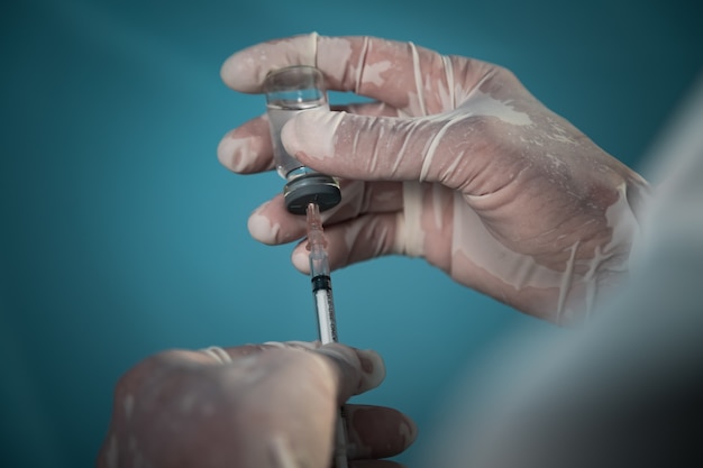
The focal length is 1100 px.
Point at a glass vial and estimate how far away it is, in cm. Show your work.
Location: (280, 111)
Opposite edges: (289, 66), (304, 213)
Size in the image = √((304 - 289)² + (213 - 66)²) = 148 px
True size ≈ 5.5 cm
Depth = focal length × true size / size in the image = 1100 × 5.5 / 148 = 40.9 cm
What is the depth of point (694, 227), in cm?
33.8
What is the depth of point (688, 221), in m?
0.341
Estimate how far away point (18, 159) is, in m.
0.491
